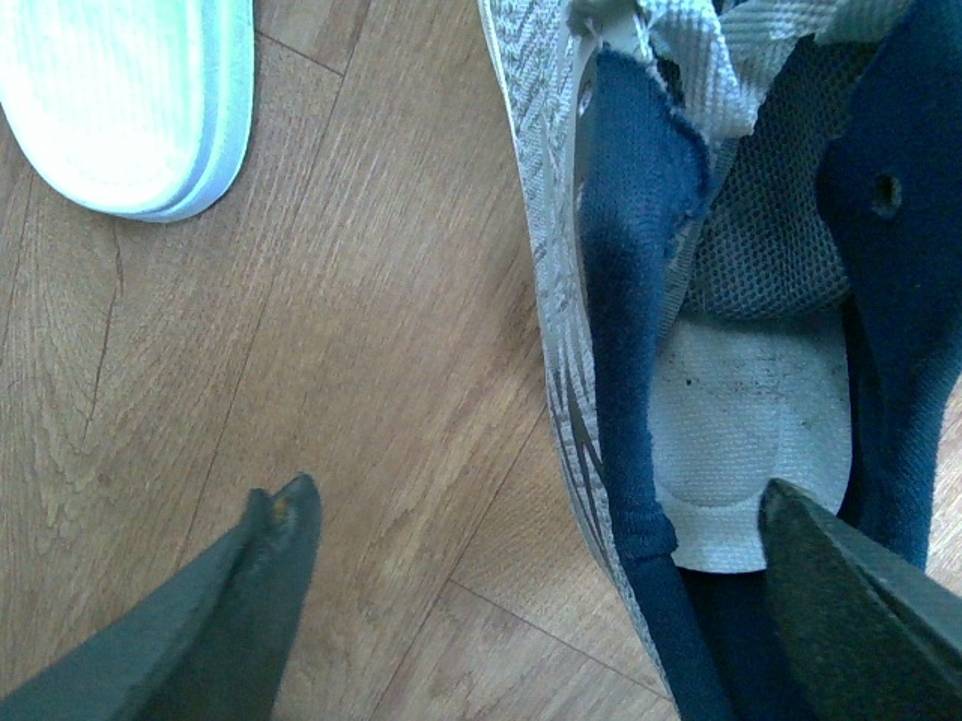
**Question:** If we cropped this photo down to only its right half, would the sneaker at (786, 374) still be in it?
**Answer:** yes

**Question:** Splitting the picture with one vertical line so the white slipper at (128, 93) and the sneaker at (786, 374) land on different sides, which side gets the white slipper at (128, 93): right or left?
**Answer:** left

**Question:** A caption banner slides in from one edge of the photo. From which edge, top or bottom, must it come to cover the sneaker at (786, 374) before the white slipper at (128, 93)?
**Answer:** bottom

**Question:** Would rotating the camera to the right push the white slipper at (128, 93) further from the centre of view?
**Answer:** yes

